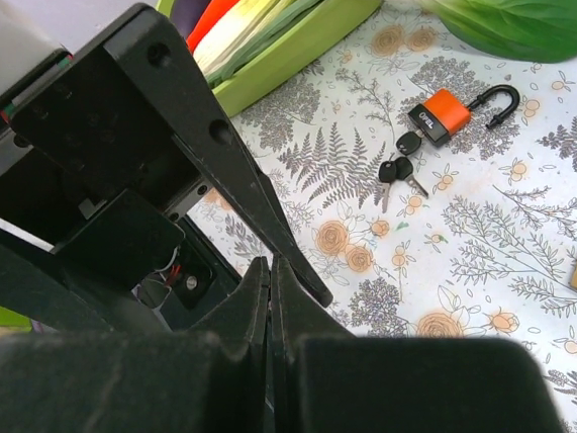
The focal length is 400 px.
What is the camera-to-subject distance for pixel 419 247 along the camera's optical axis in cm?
39.0

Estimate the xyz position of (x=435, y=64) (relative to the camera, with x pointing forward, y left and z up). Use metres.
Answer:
(0.422, -0.155, 0.161)

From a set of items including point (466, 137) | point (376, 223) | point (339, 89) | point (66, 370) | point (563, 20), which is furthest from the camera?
point (339, 89)

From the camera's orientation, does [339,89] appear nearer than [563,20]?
No

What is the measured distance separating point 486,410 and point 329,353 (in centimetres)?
1.3

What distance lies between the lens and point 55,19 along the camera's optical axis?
599 millimetres

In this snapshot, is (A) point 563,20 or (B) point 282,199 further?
(B) point 282,199

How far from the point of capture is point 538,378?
3.4 centimetres

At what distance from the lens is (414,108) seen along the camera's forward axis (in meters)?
0.401

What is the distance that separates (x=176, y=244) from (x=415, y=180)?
0.285 metres

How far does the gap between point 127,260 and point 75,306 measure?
4.5 cm

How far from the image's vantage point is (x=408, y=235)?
0.399 m

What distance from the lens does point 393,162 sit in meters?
0.414

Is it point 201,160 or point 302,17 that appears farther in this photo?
point 302,17

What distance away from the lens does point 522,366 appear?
0.111ft

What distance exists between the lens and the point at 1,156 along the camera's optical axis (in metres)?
0.128

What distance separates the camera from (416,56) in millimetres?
436

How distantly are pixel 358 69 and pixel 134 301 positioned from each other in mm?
401

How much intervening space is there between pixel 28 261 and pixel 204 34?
1.569 feet

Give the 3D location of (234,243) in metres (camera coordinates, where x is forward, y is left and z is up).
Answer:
(0.528, 0.072, -0.036)

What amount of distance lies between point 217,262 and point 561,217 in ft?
1.270

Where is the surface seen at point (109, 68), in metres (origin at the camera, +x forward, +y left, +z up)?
(0.128, 0.059, 0.049)

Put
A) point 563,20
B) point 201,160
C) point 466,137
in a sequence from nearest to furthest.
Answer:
point 201,160 < point 563,20 < point 466,137
